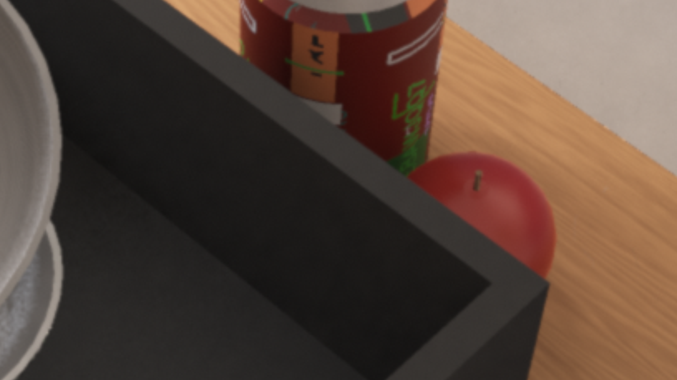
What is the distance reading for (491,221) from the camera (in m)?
0.721

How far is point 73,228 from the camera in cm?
78.4

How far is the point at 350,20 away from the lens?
0.689 metres

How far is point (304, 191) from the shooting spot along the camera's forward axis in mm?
688

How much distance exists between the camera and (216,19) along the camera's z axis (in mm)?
864
